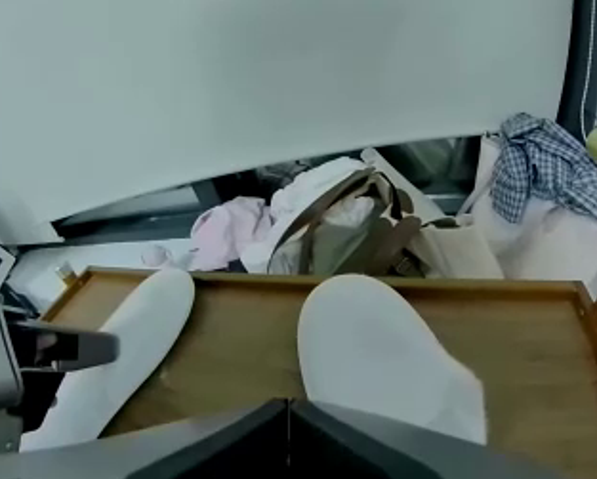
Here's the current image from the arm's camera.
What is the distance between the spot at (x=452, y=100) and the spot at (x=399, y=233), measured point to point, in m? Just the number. 0.349
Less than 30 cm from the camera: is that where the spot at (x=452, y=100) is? no
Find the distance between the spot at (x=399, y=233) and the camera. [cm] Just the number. 39.2
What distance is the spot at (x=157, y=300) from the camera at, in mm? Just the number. 278
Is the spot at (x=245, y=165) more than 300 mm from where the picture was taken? yes
